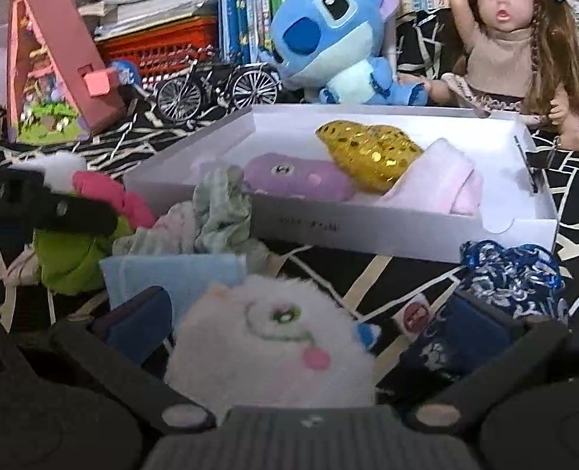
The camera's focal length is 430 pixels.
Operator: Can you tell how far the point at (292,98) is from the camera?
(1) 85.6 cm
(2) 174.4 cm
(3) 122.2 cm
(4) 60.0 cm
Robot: 4
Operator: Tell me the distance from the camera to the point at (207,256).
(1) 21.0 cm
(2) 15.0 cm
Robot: 1
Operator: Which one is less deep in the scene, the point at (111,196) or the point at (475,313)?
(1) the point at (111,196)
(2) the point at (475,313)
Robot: 2
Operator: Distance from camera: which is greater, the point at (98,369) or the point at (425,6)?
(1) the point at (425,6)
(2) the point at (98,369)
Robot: 1
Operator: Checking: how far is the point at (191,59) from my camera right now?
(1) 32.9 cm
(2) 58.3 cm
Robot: 2
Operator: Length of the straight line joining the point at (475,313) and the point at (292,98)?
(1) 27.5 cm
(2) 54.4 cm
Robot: 2
